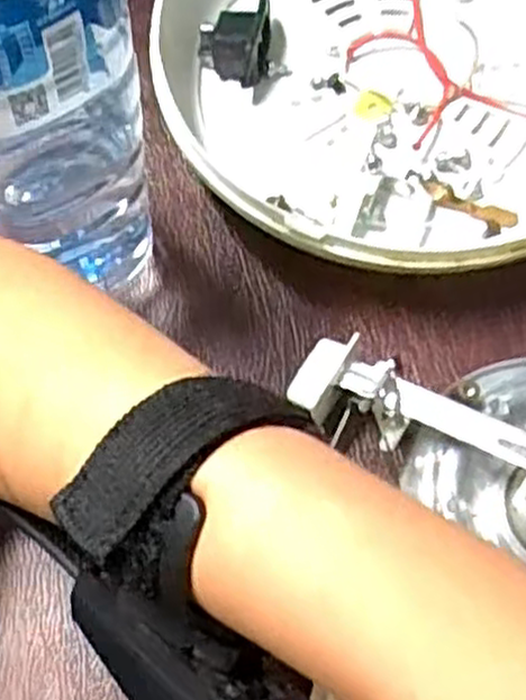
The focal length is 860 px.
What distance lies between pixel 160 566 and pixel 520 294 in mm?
226

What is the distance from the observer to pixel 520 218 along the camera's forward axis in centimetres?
37.2

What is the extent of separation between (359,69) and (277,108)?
4.1 centimetres

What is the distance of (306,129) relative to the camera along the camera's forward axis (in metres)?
0.381

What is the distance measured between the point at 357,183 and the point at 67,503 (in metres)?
0.218

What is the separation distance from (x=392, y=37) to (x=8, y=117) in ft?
0.728

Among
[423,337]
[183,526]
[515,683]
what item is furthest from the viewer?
[423,337]

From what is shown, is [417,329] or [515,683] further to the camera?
[417,329]

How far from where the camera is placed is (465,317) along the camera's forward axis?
360 mm

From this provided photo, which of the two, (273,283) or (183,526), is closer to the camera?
(183,526)

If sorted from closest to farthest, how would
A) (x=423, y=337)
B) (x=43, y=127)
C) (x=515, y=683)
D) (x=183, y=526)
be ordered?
1. (x=515, y=683)
2. (x=183, y=526)
3. (x=43, y=127)
4. (x=423, y=337)

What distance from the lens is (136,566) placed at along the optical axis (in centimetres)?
18.9

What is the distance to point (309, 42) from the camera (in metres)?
0.400

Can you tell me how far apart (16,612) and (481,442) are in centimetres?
17.4

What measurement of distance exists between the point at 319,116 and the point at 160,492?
0.242 meters

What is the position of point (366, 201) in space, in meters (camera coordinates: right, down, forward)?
(0.040, -0.059, 0.357)

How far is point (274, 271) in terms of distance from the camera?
365mm

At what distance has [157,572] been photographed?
0.189m

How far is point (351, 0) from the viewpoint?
41.1 cm

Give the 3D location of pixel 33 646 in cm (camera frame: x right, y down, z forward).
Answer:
(-8.2, 10.6, 29.5)

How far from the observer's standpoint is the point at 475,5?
0.416 metres

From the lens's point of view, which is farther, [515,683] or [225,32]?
[225,32]

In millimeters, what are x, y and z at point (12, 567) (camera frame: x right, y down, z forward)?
(-92, 81, 306)
